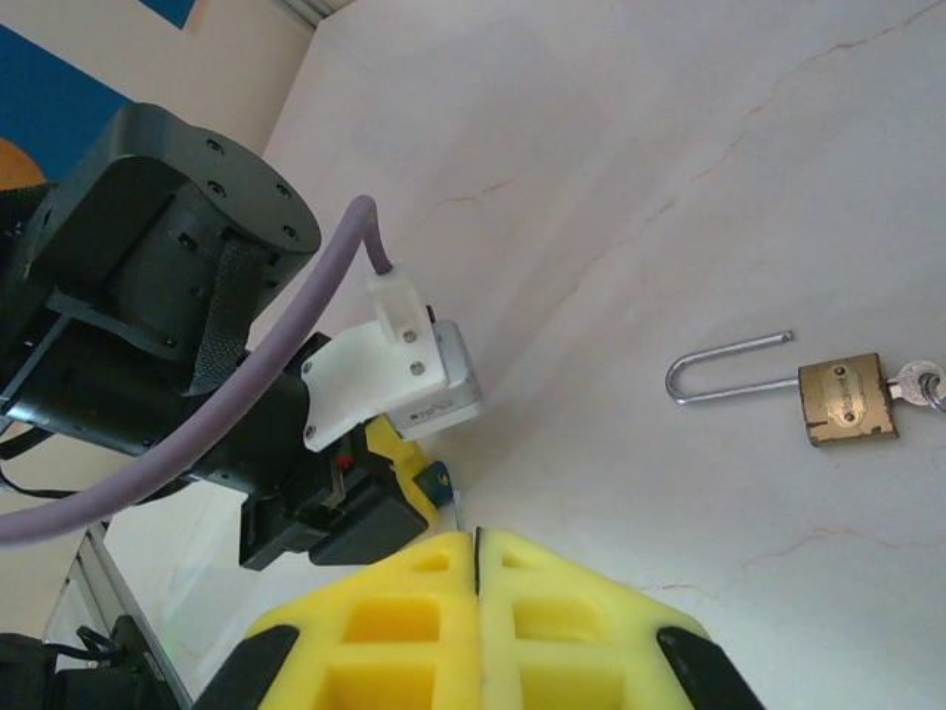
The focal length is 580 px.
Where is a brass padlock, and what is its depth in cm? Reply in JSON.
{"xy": [846, 392], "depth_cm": 20.0}
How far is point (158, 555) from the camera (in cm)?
55.5
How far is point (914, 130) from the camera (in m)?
0.22
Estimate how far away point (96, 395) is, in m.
0.20
